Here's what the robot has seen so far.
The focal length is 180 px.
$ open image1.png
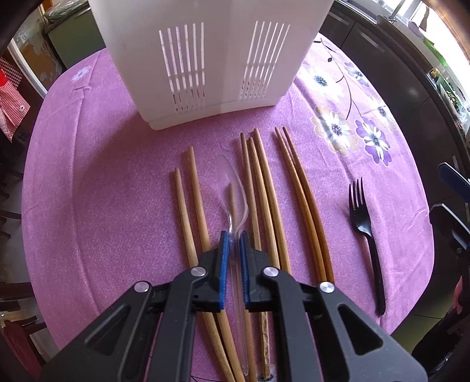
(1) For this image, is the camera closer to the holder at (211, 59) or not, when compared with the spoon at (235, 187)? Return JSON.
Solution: {"estimate": true}
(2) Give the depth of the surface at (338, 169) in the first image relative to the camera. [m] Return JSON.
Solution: {"estimate_m": 0.16}
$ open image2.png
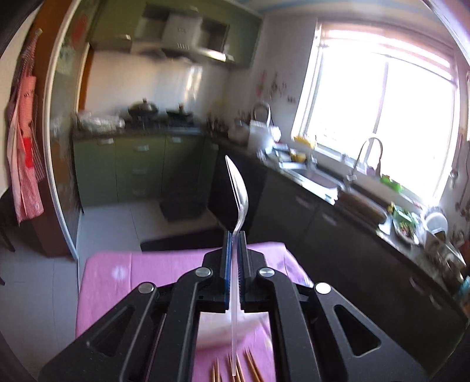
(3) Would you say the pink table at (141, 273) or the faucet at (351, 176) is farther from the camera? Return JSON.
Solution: {"estimate": "faucet"}
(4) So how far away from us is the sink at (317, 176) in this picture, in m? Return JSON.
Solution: {"estimate_m": 1.27}
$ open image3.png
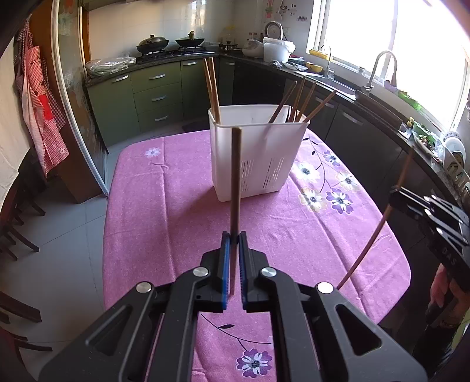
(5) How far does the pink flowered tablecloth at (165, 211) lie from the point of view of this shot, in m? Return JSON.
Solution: {"estimate_m": 0.31}
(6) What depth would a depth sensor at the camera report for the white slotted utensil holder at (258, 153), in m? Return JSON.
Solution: {"estimate_m": 0.26}
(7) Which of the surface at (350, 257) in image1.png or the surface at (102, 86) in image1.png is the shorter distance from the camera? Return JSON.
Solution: {"estimate": "surface at (350, 257) in image1.png"}
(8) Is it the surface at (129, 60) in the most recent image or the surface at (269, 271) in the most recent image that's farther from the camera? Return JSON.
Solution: {"estimate": "surface at (129, 60) in the most recent image"}
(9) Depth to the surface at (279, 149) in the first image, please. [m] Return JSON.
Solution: {"estimate_m": 0.15}
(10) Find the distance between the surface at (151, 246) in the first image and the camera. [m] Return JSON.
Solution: {"estimate_m": 0.12}
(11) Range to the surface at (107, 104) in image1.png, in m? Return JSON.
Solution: {"estimate_m": 0.15}
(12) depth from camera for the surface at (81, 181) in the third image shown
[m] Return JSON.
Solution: {"estimate_m": 0.97}
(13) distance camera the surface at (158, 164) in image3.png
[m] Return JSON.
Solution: {"estimate_m": 0.39}
